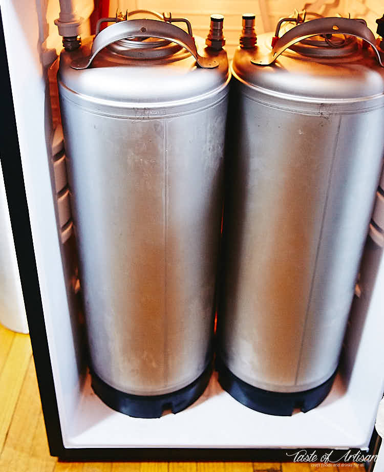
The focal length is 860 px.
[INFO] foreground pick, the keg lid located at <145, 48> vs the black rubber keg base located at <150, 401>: The keg lid
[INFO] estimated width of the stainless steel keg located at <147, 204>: 0.22 metres
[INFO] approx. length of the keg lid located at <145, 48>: 0.11 metres
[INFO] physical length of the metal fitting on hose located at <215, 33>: 0.05 metres
